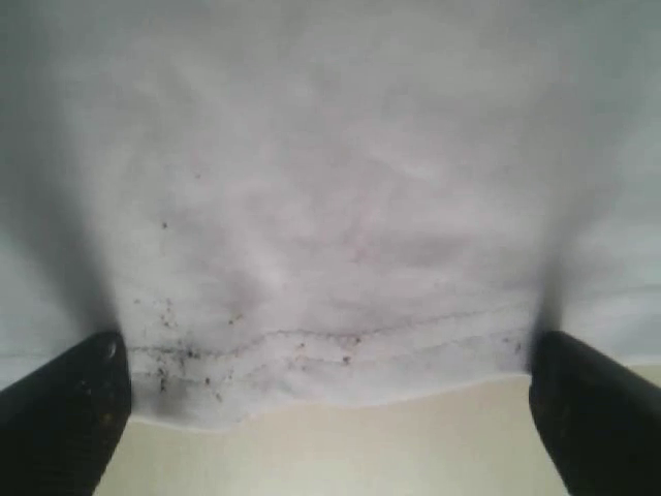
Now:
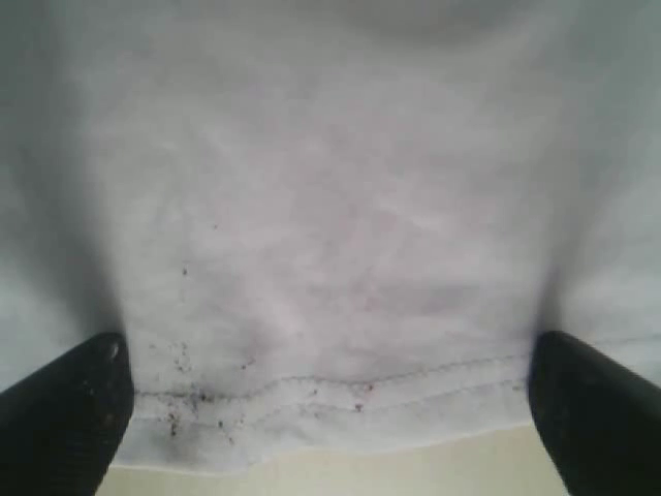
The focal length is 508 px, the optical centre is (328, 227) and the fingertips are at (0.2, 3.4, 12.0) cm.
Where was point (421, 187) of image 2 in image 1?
[414, 133]
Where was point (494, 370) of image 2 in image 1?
[485, 322]
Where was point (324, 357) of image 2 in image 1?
[311, 310]
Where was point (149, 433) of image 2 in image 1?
[139, 387]
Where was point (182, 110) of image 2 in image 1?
[160, 49]
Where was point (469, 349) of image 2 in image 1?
[460, 301]
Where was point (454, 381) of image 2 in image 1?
[445, 334]
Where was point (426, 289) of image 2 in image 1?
[417, 240]
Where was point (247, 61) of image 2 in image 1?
out of view
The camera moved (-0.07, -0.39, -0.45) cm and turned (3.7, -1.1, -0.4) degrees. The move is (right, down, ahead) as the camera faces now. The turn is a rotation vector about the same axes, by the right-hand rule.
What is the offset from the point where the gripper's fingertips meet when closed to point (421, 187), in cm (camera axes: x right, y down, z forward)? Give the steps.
Same point in image 1: (414, 133)
Lens distortion: small
Without the rotation = (414, 133) rotated by (-3.7, 1.1, 0.4) degrees = (424, 167)
Shift in y = 167 - 187 = -20 px
Pixels from centre = 167 - 227 = -60 px
Depth = (focal length * move down - pixels from centre * move ahead) / shift = (508 * (-0.39) - (-60) * (-0.45)) / (-20) = (-198.12 - 27) / (-20) = -225.12 / (-20) = 11.3 cm
Right of the camera = (x - centre x) * depth / focal length = (421 - 328) * 11.3 / 508 = 2.1 cm
Down from the camera = (y - centre y) * depth / focal length = (187 - 227) * 11.3 / 508 = -0.9 cm
From the fingertips = (right, down, depth) - fingertips = (2.1, -0.9, 11.3) - (0.2, 3.4, 12.0) = (1.9, -4.3, -0.7) cm
Between the fingers? no
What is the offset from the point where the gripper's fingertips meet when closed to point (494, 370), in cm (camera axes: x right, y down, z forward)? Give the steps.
Same point in image 1: (485, 322)
Lens distortion: small, but there's too little parallax to triangulate reliably
Depth ≈ 12.6 cm
Right of the camera = (x - centre x) * depth / focal length = (494 - 328) * 12.6 / 508 = 4.1 cm
Down from the camera = (y - centre y) * depth / focal length = (370 - 227) * 12.6 / 508 = 3.5 cm
From the fingertips = (right, down, depth) - fingertips = (4.1, 3.5, 12.6) - (0.2, 3.4, 12.0) = (3.9, 0.1, 0.6) cm
Between the fingers? maybe
